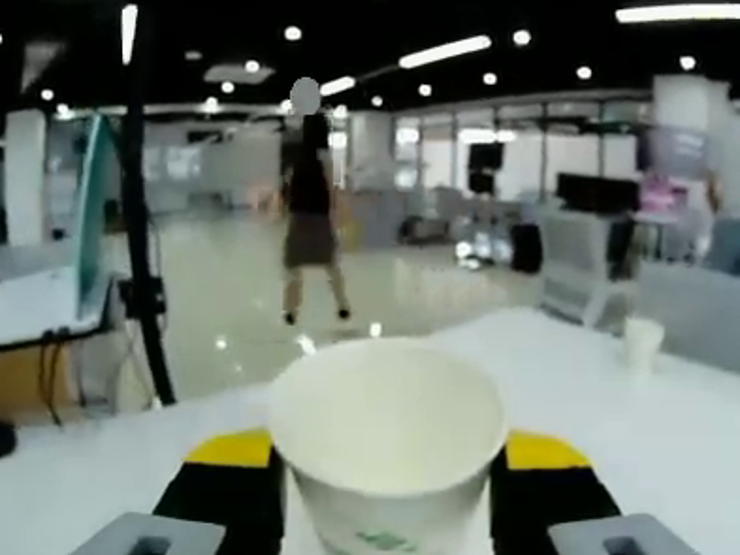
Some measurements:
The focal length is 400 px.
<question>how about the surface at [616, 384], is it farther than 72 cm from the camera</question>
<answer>no</answer>
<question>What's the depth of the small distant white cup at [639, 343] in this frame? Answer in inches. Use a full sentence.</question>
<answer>From where the picture was taken, the small distant white cup at [639, 343] is about 22.0 in away.</answer>
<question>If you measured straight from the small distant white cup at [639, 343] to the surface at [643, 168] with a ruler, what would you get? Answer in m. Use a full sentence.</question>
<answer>distance from the small distant white cup at [639, 343] to the surface at [643, 168] is roughly 2.247 m</answer>
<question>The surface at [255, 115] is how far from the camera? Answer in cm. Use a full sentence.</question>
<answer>The camera is separated from the surface at [255, 115] by 555.7 cm.</answer>
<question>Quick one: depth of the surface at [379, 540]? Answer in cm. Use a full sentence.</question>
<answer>In camera coordinates, the surface at [379, 540] has a depth of 9.6 cm.</answer>
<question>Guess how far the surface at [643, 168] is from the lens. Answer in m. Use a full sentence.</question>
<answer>The distance between the lens and the surface at [643, 168] is 2.135 m.</answer>
